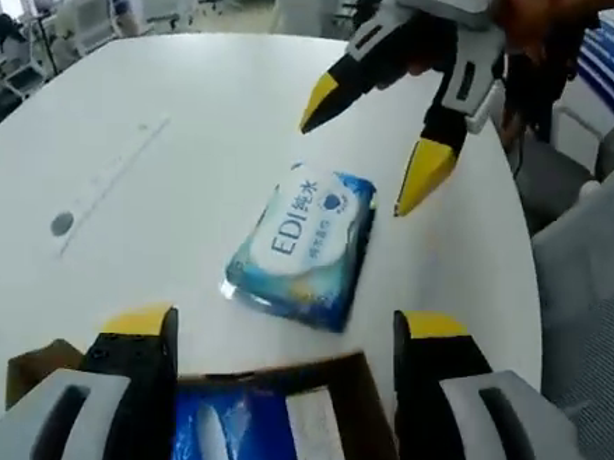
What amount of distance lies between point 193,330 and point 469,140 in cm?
47.4

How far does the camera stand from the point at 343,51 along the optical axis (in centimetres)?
61.1

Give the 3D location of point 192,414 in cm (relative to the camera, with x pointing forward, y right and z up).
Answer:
(15.5, -6.9, -12.3)

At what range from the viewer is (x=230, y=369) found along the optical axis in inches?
8.95

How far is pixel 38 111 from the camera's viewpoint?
46.3cm

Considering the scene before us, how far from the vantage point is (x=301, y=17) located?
6.248 ft

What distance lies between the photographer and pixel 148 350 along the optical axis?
7.4 cm

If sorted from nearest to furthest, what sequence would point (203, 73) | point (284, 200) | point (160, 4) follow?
point (284, 200) < point (203, 73) < point (160, 4)

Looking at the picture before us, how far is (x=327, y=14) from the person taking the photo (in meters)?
1.95

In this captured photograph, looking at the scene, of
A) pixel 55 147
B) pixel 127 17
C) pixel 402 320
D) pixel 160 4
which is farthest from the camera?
pixel 160 4

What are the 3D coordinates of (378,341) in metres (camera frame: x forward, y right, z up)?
(0.249, 0.065, -0.102)

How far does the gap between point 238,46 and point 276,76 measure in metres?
0.21

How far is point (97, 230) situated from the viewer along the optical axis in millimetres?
294

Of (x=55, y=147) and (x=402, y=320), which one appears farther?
(x=55, y=147)

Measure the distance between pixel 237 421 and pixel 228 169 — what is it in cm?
29.2

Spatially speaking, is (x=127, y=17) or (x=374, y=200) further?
(x=127, y=17)

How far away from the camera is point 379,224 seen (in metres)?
0.32

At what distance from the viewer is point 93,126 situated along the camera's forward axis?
1.362 ft

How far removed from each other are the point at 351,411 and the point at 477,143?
44.2 cm

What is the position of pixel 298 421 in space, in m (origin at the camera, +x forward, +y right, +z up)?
(0.155, -0.002, -0.119)

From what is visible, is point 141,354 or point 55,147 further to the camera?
point 55,147

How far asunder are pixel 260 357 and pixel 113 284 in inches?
6.64

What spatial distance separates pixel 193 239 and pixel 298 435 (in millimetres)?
222
